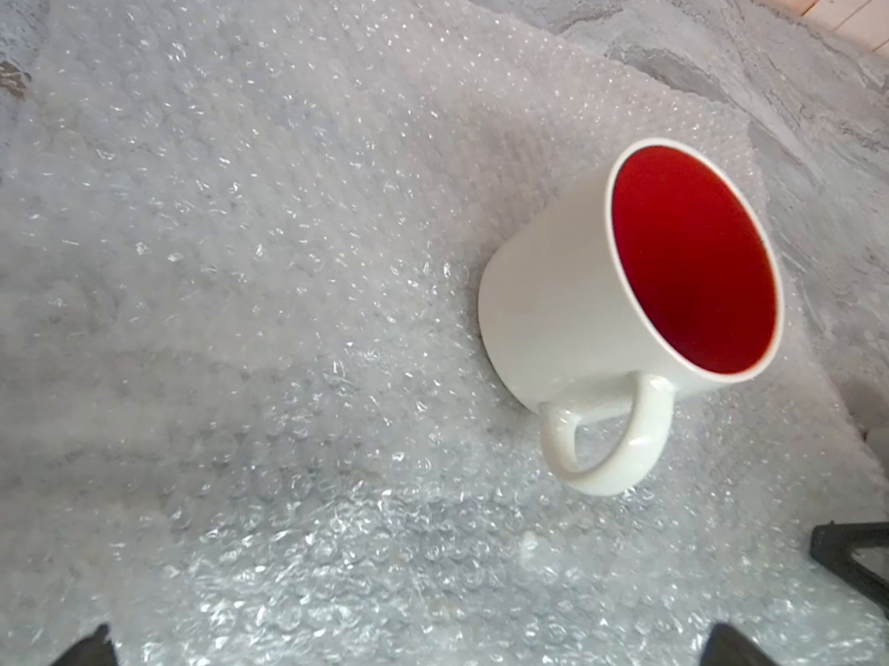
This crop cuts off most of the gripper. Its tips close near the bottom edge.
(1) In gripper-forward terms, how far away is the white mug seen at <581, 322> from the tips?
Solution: 5in
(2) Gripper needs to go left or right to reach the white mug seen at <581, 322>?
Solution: right
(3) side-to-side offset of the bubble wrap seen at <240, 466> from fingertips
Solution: 2in left
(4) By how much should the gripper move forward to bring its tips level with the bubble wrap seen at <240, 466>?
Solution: 4in
